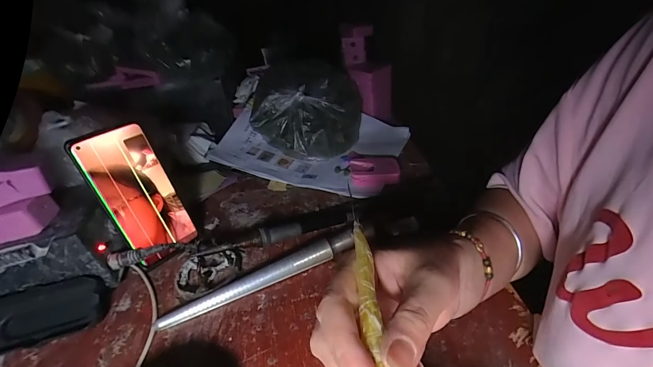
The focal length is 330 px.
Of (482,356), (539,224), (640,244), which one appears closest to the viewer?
(640,244)

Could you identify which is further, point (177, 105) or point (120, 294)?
point (177, 105)

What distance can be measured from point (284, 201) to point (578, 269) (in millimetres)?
344

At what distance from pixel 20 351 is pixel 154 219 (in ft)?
0.54

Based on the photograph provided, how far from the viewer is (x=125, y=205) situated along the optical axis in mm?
357

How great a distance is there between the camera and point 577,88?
0.24m

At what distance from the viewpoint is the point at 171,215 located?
0.39 metres

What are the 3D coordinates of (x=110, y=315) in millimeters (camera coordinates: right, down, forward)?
(-223, 137, 337)

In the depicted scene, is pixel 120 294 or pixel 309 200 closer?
pixel 120 294

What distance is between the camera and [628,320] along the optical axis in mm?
169

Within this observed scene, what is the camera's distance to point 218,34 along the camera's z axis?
0.51 meters

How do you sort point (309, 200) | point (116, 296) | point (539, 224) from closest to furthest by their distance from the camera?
point (539, 224), point (116, 296), point (309, 200)

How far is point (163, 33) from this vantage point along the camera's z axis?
20.20 inches

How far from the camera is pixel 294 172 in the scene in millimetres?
517

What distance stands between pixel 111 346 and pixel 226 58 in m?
0.41

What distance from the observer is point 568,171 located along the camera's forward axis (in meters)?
0.26

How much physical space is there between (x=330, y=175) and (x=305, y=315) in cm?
23.4

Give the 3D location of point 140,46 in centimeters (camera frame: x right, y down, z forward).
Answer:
(-28.2, -20.9, 49.6)

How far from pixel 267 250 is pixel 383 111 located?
0.35m

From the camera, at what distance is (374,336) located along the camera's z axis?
0.16 m

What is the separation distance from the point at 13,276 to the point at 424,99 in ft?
2.06

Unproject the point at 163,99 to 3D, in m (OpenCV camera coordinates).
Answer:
(-0.266, -0.137, 0.532)

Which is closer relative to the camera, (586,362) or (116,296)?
(586,362)
